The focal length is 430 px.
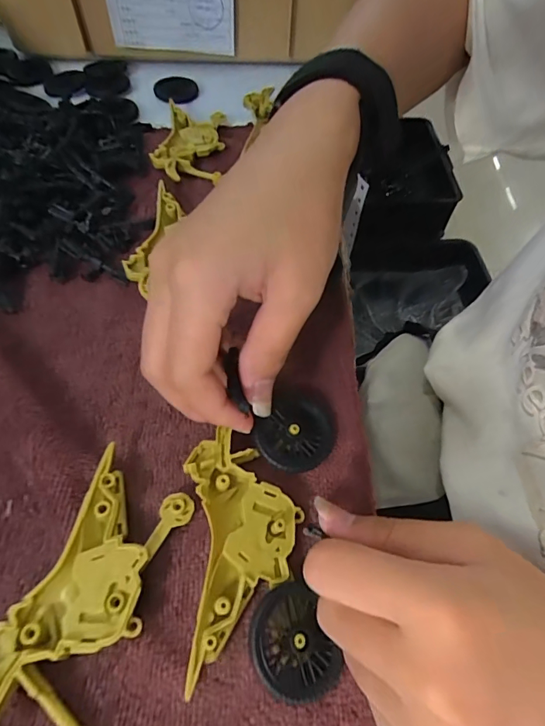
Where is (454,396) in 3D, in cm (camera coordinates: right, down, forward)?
(12.8, 2.3, 30.2)

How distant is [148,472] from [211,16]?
1.320ft

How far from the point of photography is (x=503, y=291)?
291 millimetres

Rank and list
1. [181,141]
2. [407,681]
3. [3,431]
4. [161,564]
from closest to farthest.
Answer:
[407,681] < [161,564] < [3,431] < [181,141]

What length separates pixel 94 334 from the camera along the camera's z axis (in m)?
0.244

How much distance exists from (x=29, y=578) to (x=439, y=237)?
108.0cm

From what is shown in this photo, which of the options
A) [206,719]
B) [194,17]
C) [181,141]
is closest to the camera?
[206,719]

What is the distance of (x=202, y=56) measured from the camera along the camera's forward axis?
0.413 meters

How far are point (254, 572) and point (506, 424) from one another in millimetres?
184

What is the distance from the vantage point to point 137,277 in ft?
0.825

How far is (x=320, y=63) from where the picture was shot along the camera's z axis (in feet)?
0.652

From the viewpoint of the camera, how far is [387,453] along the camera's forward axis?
317mm

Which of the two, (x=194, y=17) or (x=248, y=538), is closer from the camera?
(x=248, y=538)

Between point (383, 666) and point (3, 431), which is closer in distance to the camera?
point (383, 666)

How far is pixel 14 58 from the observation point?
40.5 cm

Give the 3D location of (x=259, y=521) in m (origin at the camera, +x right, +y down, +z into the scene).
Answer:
(-0.005, 0.068, 0.185)

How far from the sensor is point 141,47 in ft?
1.309

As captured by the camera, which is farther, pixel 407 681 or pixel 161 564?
pixel 161 564

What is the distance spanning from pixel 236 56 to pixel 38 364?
36.2 cm

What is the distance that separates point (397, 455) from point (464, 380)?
71 mm

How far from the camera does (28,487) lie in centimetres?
19.5

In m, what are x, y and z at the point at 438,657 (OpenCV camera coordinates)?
(0.046, 0.082, 0.119)

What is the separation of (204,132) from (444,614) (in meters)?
0.349
